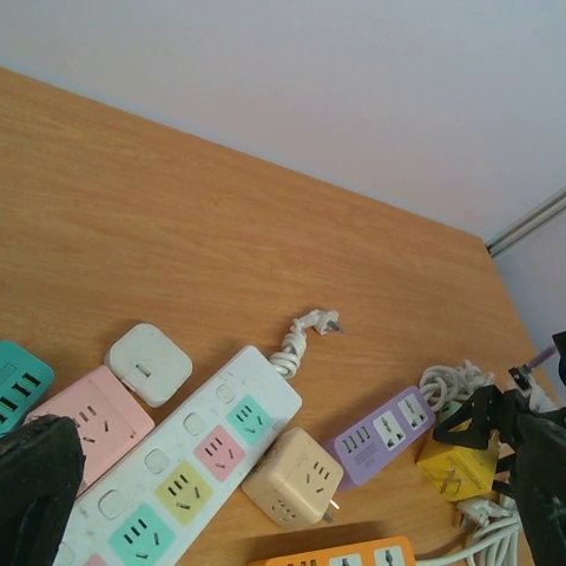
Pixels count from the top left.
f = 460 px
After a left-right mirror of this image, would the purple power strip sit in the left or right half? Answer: Left
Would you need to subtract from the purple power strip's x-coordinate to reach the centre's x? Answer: Yes
